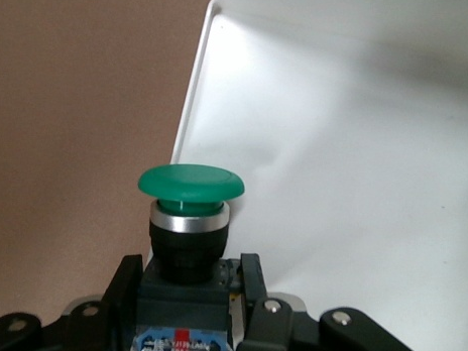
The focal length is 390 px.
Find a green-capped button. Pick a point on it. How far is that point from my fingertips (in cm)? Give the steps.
Where the fingertips would meet: pixel (190, 275), depth ≈ 16.4 cm
Green-capped button: pixel (188, 190), depth ≈ 13.3 cm
Forward = object depth − fingertip depth = 13.3 − 16.4 = -3.1 cm
Right of the fingertips ≈ 0.1 cm
Down from the fingertips ≈ -4.1 cm
Straight-line distance = √(forward² + right² + down²) = √((-3.1)² + 0.1² + (-4.1)²) = 5.1 cm
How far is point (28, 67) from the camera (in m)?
0.260
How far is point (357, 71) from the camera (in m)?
0.169
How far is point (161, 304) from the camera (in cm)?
12.9
